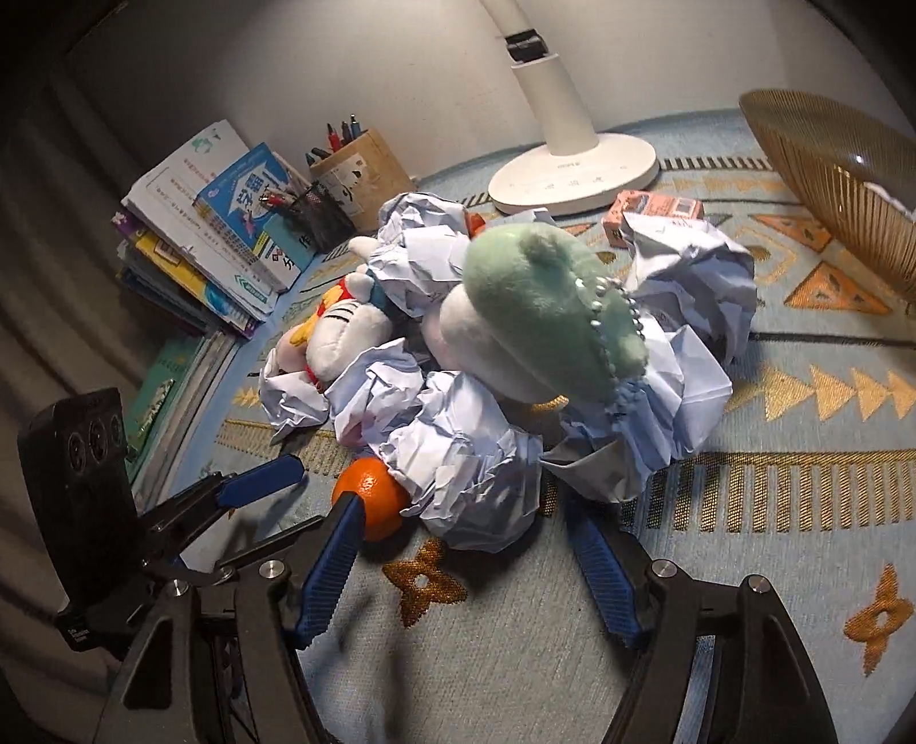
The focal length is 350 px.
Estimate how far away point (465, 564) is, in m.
0.13
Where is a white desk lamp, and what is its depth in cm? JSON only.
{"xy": [573, 174], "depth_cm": 22.2}
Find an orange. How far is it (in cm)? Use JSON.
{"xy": [383, 497], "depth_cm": 13.7}
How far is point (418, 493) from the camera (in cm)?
11.4
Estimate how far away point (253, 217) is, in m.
0.38
